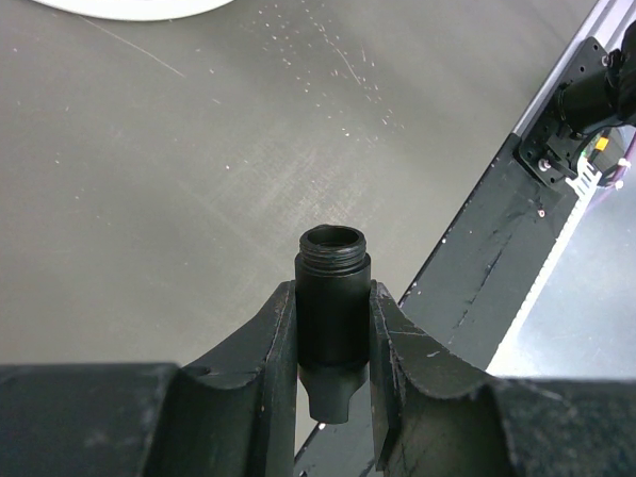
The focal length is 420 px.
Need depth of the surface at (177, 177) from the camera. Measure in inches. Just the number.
13
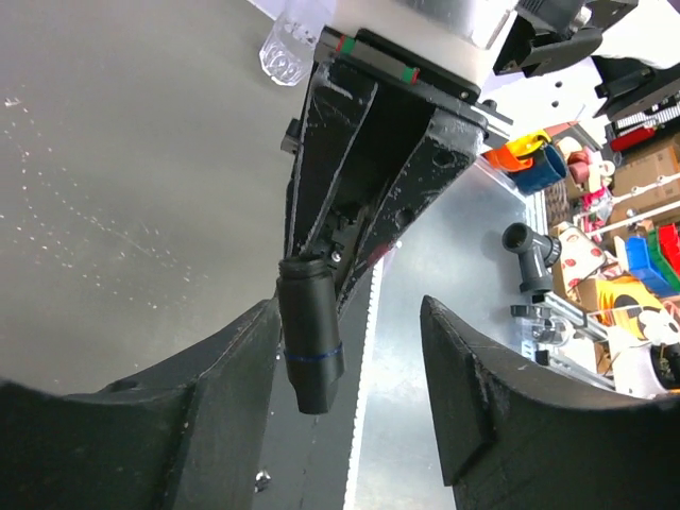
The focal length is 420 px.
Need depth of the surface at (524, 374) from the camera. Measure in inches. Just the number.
3
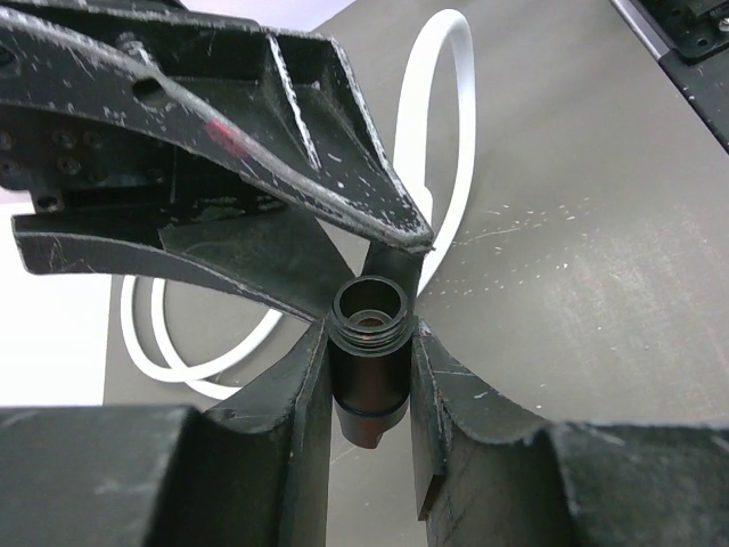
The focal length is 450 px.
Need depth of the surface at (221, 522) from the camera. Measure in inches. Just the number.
2
